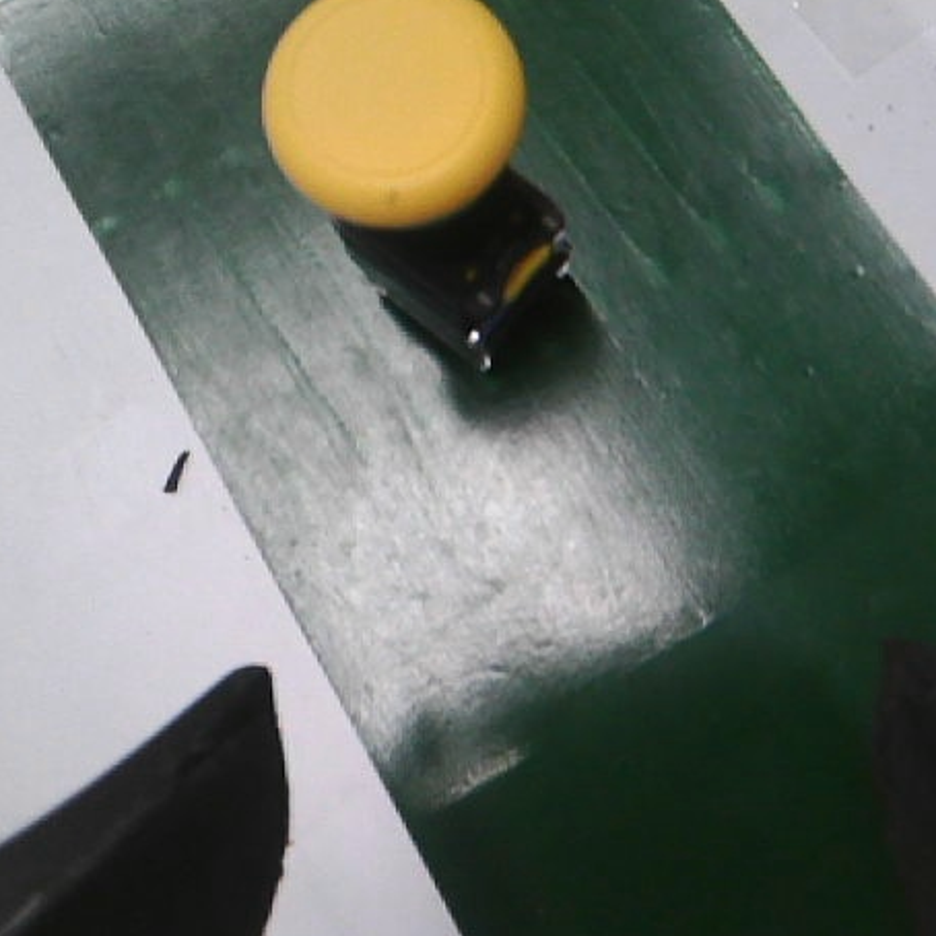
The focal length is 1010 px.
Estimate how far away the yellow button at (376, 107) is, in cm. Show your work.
Actual size ≈ 3.7 cm
Edge pixels: (264, 107), (522, 107)
Size in pixels = 522 − 264 = 258 px
Depth = focal length × actual size / size in pixels = 1010 × 3.7 / 258 = 14.5 cm
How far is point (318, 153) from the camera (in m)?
0.14
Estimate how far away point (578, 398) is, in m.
0.21
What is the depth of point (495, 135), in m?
0.15
